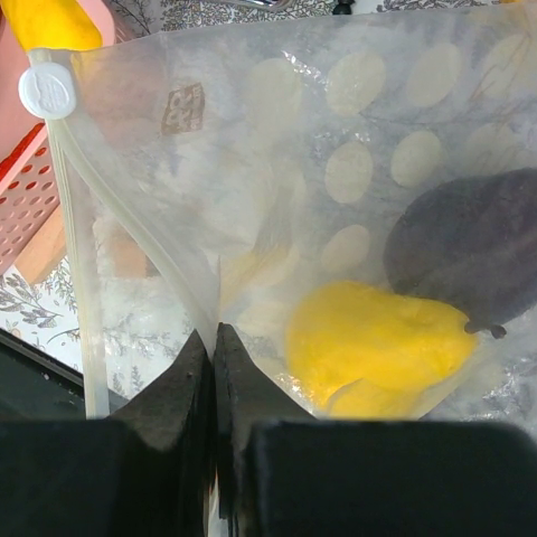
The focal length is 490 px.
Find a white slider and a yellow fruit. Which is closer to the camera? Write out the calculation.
White slider: at (47, 90), depth ≈ 13.2 cm
Yellow fruit: at (375, 347), depth ≈ 21.2 cm
Compare the depths: 13.2 < 21.2
Closer: white slider
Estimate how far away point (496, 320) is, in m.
0.255
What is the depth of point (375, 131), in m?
0.276
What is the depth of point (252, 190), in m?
0.285
